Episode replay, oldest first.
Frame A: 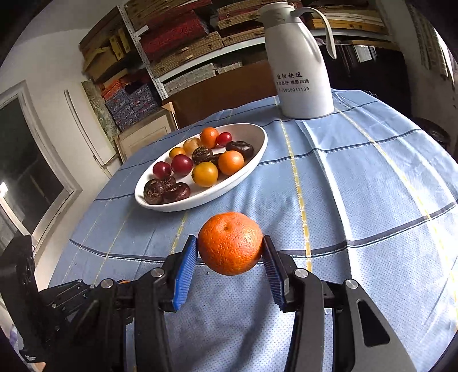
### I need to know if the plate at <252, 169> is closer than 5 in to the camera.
no

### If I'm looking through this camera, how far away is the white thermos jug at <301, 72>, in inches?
11.0

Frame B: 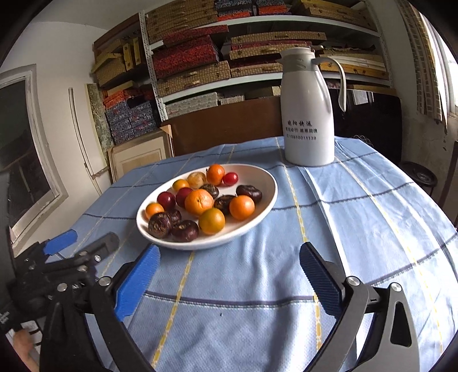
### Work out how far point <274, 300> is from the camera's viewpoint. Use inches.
6.1

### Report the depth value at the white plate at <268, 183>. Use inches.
12.3

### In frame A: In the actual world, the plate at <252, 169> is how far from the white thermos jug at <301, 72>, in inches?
10.2

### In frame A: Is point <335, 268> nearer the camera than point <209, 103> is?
yes

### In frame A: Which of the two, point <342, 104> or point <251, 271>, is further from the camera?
point <342, 104>

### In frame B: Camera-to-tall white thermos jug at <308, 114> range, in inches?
13.3

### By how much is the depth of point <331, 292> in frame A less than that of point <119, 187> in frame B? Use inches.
18.3

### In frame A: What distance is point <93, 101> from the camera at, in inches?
41.3

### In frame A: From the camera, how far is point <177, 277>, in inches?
3.0

